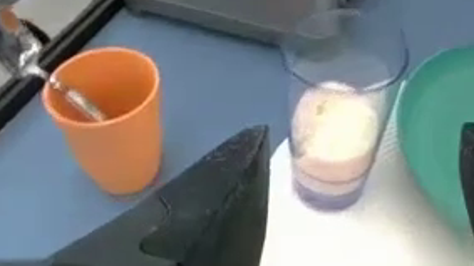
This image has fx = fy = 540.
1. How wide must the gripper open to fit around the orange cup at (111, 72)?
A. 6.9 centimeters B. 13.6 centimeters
A. 6.9 centimeters
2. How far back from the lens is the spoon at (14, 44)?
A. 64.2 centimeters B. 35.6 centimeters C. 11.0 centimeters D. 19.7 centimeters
B. 35.6 centimeters
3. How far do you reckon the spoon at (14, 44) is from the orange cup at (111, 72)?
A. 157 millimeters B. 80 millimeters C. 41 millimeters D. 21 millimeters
B. 80 millimeters
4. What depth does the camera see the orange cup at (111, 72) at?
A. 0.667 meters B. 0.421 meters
B. 0.421 meters
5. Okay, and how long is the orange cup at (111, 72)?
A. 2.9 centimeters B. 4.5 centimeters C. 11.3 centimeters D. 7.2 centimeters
C. 11.3 centimeters
